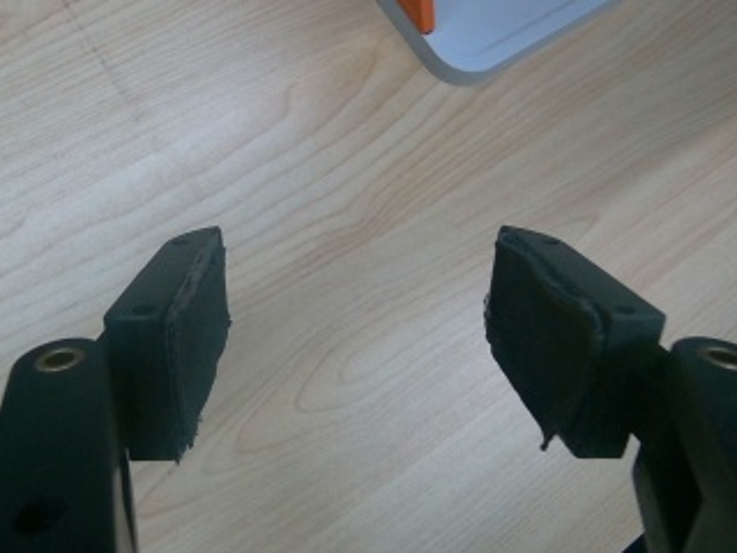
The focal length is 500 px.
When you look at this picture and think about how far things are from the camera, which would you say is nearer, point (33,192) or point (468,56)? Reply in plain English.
Point (33,192) is closer.
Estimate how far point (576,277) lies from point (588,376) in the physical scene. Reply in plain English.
About 1.8 centimetres.
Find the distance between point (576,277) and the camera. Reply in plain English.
The camera is 8.8 centimetres from point (576,277).
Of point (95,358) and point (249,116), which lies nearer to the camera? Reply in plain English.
Point (95,358) is closer to the camera.
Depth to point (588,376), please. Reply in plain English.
I'd estimate 7.9 centimetres.
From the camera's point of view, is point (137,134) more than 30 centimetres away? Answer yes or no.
no
